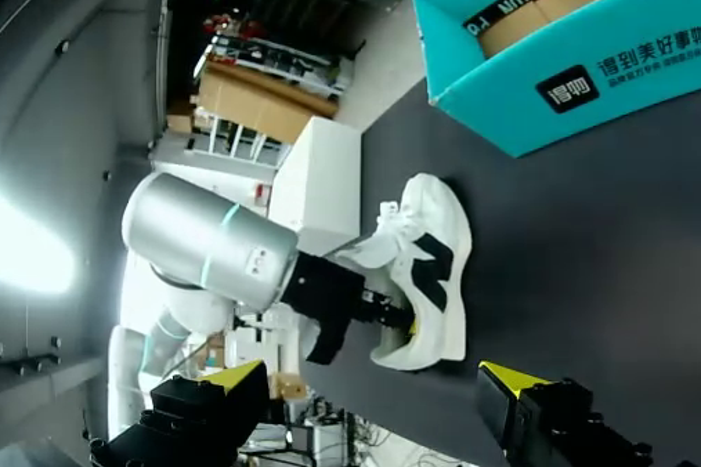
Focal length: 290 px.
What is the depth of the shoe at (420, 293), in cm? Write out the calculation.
True span ≈ 23.1 cm
Edges: (392, 201), (441, 358)
Span in pixels = sqrt((441 - 392)^2 + (358 - 201)^2) = 164 px
Depth = focal length * true span / span in pixels = 290 * 23.1 / 164 = 40.8 cm
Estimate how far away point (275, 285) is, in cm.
27.3
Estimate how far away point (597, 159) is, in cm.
24.0
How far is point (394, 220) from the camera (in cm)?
40.0
